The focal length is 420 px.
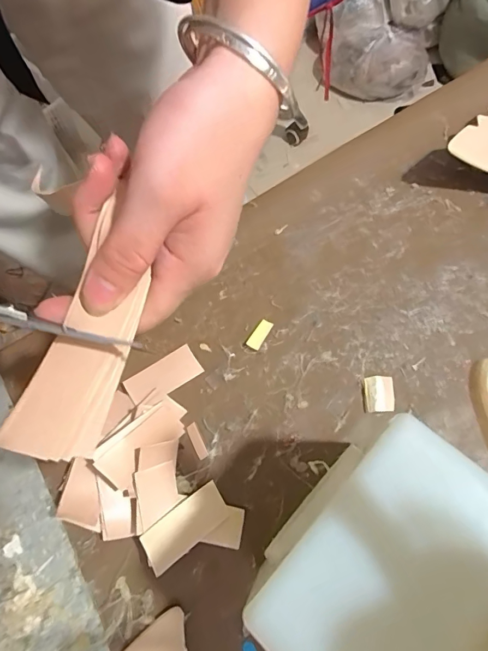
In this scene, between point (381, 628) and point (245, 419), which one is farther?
point (245, 419)

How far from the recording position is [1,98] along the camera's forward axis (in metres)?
0.485

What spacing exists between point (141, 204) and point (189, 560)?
20.4 cm

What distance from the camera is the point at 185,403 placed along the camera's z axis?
28.3 cm

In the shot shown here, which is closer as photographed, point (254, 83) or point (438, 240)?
point (254, 83)

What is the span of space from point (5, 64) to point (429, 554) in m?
0.483

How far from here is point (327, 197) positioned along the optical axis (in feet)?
1.092

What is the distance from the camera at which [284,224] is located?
327mm

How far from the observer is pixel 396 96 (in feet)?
4.157

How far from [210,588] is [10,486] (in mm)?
143

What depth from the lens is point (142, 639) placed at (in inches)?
9.29

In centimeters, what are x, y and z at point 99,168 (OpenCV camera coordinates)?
(-6.2, -6.7, 18.1)

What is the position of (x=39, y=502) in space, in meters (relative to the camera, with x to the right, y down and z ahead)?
(-0.130, 0.112, 0.270)

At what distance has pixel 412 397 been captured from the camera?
0.278 m

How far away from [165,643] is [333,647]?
0.140m

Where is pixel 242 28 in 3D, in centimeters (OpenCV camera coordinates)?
(-0.1, -11.8, 16.8)

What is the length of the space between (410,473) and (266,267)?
19.3cm

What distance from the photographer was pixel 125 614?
24.4 cm

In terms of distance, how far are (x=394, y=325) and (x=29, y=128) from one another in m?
0.510

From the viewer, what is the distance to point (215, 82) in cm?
16.6

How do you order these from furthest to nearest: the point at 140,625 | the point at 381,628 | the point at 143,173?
the point at 140,625 > the point at 143,173 > the point at 381,628

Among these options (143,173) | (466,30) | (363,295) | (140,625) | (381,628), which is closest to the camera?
(381,628)
